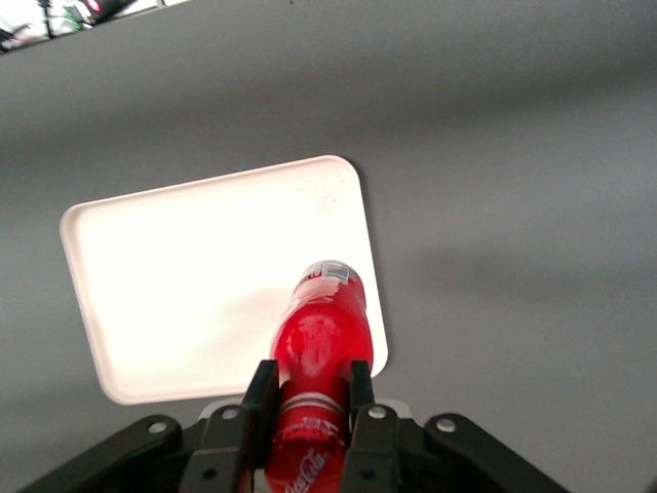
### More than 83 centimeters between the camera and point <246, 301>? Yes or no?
no

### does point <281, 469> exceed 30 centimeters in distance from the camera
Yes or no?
no

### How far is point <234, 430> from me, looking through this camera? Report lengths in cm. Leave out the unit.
10.1

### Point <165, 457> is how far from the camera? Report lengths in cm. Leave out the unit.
9.9

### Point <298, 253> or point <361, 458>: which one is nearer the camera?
point <361, 458>

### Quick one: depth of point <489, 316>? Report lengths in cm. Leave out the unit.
45.7

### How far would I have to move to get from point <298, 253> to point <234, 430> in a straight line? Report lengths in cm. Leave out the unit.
37.0

